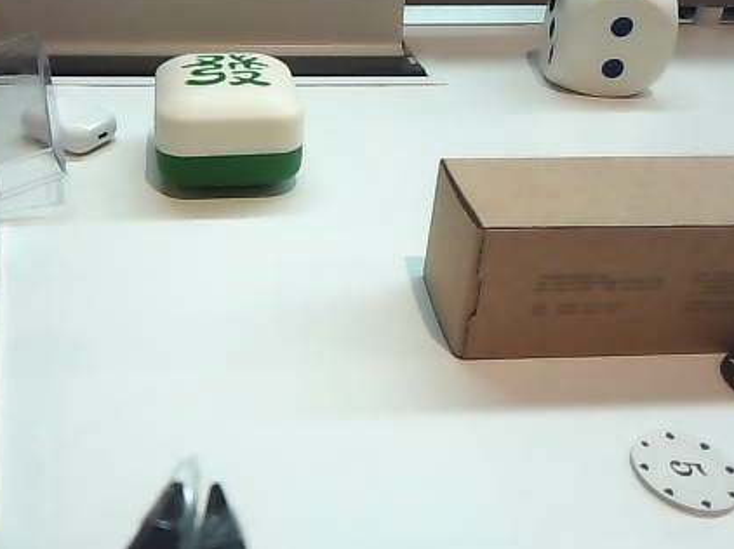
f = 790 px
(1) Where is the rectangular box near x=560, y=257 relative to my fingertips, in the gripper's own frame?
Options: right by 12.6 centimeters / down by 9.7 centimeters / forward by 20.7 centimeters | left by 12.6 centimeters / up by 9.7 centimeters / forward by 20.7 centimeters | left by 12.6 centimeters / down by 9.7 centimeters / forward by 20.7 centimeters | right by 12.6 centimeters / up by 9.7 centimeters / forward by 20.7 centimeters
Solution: right by 12.6 centimeters / down by 9.7 centimeters / forward by 20.7 centimeters
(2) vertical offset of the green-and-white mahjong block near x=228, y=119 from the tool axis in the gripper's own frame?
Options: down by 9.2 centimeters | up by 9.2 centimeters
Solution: down by 9.2 centimeters
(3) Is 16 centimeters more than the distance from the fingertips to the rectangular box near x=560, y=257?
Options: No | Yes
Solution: No
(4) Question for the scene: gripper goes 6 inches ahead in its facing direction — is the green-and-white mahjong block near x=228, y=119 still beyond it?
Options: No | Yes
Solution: Yes
